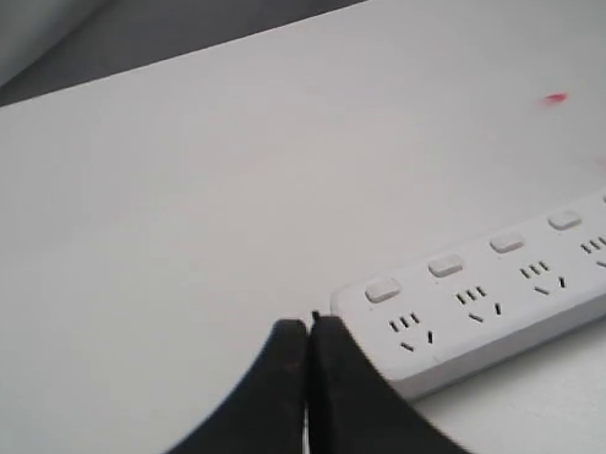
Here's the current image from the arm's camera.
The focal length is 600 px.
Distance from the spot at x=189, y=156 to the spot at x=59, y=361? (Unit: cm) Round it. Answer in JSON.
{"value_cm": 21}
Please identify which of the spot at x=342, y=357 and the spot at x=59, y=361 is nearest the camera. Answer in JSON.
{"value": "spot at x=342, y=357"}
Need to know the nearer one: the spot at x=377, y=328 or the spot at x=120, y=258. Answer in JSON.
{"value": "spot at x=377, y=328"}
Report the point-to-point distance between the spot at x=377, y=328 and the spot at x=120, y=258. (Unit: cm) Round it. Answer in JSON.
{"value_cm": 20}
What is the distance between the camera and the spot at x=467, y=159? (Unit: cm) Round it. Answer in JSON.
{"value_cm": 47}
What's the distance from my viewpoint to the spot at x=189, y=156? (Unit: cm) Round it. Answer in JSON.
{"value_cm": 51}
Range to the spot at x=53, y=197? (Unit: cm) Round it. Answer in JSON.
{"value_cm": 48}
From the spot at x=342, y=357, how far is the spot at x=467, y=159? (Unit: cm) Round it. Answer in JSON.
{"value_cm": 39}
